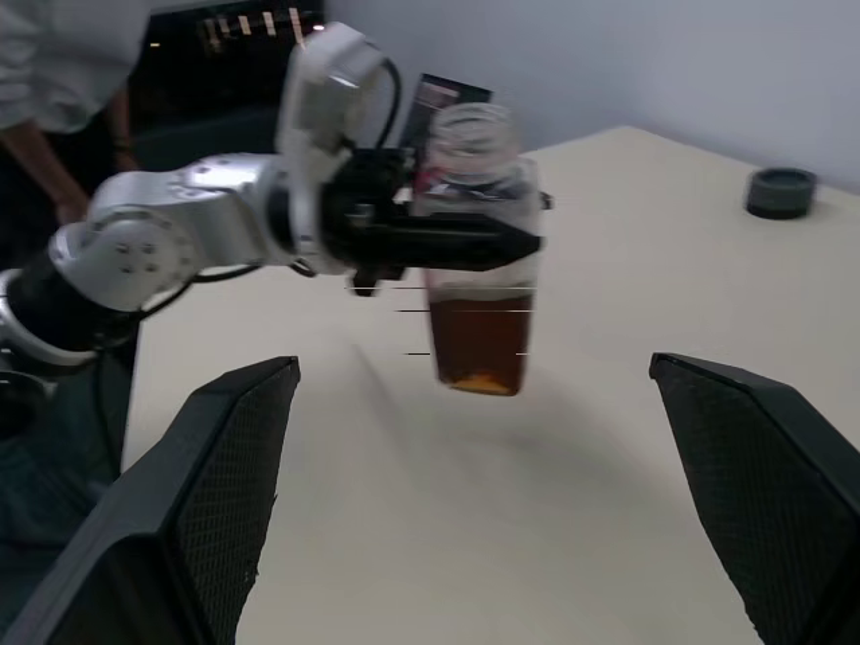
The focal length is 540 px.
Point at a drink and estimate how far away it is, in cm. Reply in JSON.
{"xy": [481, 355], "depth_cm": 31.7}
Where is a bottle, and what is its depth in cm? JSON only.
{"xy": [476, 171], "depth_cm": 25.0}
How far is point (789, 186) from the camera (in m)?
0.537
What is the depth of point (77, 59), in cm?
90.7
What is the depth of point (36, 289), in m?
0.295
